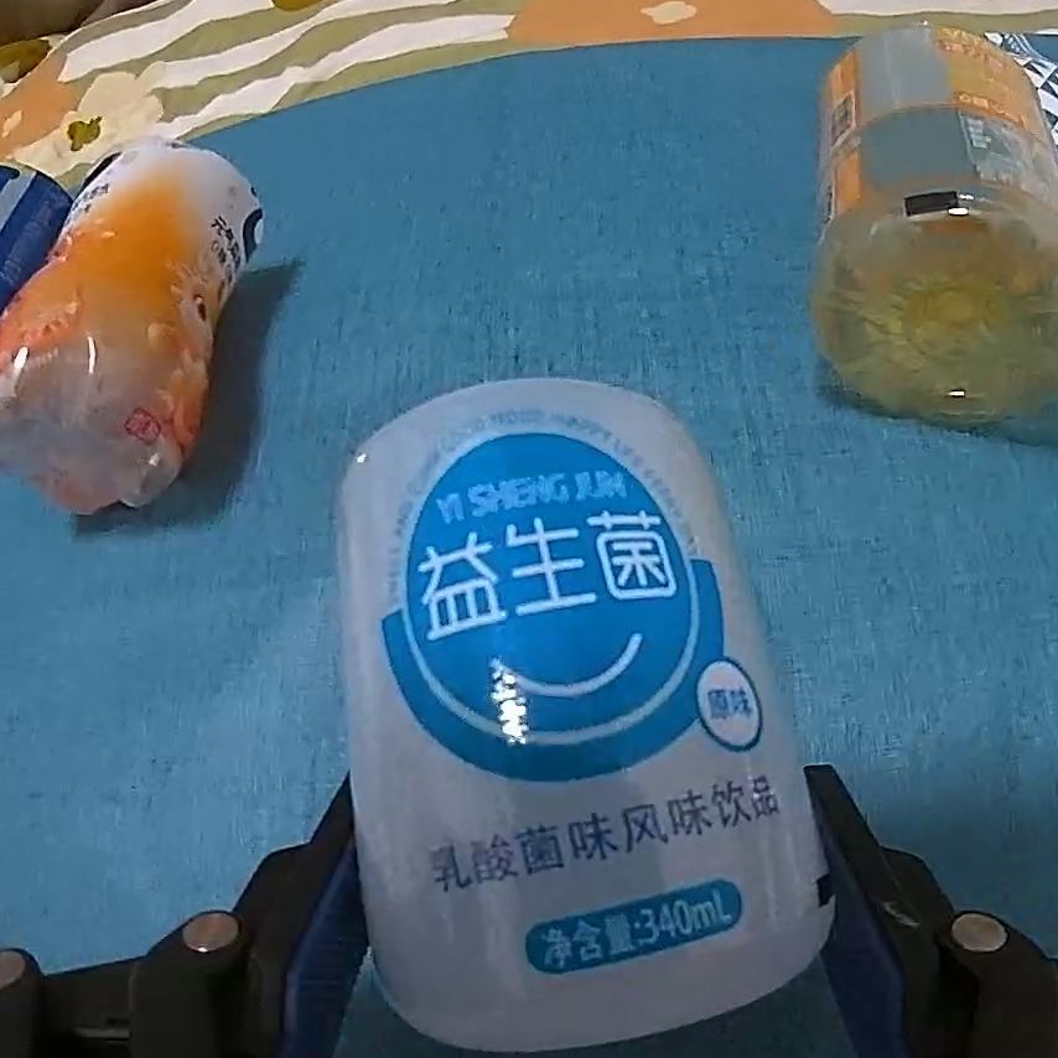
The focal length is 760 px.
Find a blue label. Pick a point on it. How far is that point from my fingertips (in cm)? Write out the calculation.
Where the fingertips would meet: pixel (592, 797), depth: about 12.9 cm
Blue label: pixel (554, 634), depth: about 7.6 cm
Ahead = object depth - fingertip depth = 7.6 - 12.9 = -5.3 cm
Right of the fingertips: about -0.4 cm
Down from the fingertips: about -3.2 cm
Distance = sqrt(ahead^2 + right^2 + down^2) = sqrt((-5.3)^2 + (-0.4)^2 + (-3.2)^2) = 6.2 cm
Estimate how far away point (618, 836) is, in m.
0.071
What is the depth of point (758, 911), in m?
0.073
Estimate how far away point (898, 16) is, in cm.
50.6
